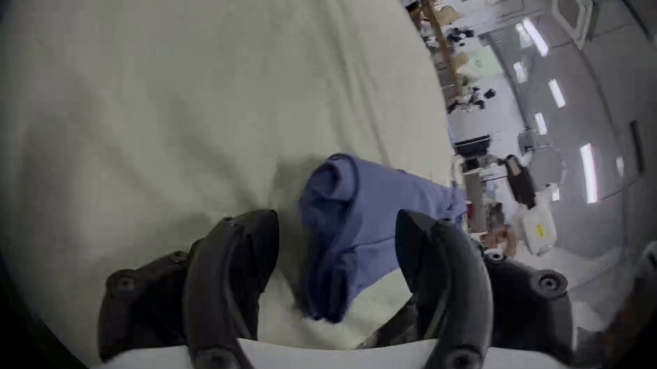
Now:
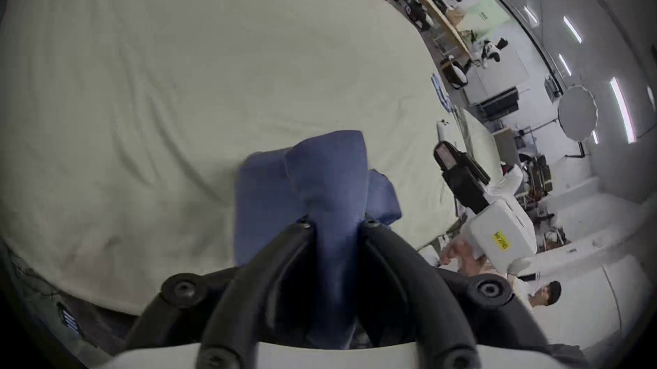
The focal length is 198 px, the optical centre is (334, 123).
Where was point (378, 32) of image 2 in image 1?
[424, 67]
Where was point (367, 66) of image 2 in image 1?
[427, 97]
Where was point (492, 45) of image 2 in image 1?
[480, 93]
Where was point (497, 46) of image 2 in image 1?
[485, 95]
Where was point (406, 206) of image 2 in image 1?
hidden
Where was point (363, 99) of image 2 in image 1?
[430, 126]
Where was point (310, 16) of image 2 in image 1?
[402, 41]
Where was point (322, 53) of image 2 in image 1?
[414, 79]
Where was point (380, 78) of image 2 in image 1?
[432, 109]
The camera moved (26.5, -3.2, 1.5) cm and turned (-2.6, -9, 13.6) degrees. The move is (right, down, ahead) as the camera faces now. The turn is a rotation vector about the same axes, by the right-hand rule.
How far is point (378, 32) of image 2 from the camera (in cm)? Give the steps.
Match in image 1: (424, 67)
Lens distortion: too large to triangulate
Depth ≈ 68.5 cm
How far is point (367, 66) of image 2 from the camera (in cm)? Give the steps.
Match in image 1: (427, 97)
Lens distortion: too large to triangulate
Depth ≈ 52.0 cm
